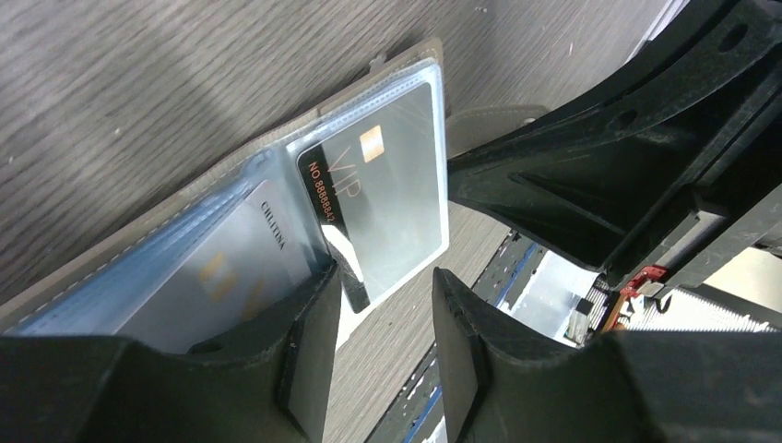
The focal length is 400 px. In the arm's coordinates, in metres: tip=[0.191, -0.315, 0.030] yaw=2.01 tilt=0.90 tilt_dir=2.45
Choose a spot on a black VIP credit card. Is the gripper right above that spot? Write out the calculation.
Black VIP credit card: pixel (367, 171)
Spot straight below the gripper: (366, 262)
Gap right in the image ≈ -0.001 m
Gap up in the image ≈ 0.039 m
Image right, in the arm's axes = (cos(yaw), sin(yaw)) = (cos(2.01), sin(2.01)) = (-0.425, 0.905)
Image up, in the arm's axes = (-sin(yaw), cos(yaw)) = (-0.905, -0.425)
Move = gap right × image right + gap up × image up = -0.001 × (-0.425, 0.905) + 0.039 × (-0.905, -0.425) = (-0.035, -0.017) m
Goal = tip + move = (0.191, -0.315) + (-0.035, -0.017) = (0.156, -0.332) m
Distance to move = √((-0.035)² + (-0.017)²) = 0.039 m
Lined up (within 0.02 m)? 0.039 ≥ 0.02, so no
